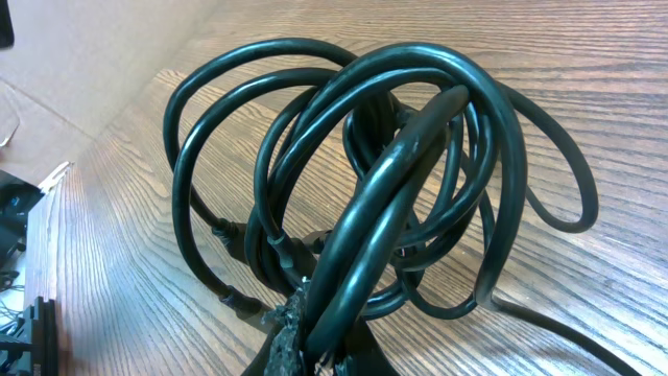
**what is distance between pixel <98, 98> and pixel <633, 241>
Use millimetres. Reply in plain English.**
Between pixel <98, 98> and pixel <633, 241>, the distance is 901 mm.

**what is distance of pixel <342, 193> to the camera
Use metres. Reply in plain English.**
In this image, the depth of pixel <342, 193> is roughly 0.281 m.

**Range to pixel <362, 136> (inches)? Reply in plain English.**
The camera is separated from pixel <362, 136> by 4.1 in.

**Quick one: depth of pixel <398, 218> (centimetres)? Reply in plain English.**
Along the camera's viewing axis, pixel <398, 218> is 6.7 cm out.

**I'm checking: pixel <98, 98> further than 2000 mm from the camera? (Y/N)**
N

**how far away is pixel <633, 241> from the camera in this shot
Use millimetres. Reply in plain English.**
Relative to the camera, pixel <633, 241> sits at a depth of 165 mm.

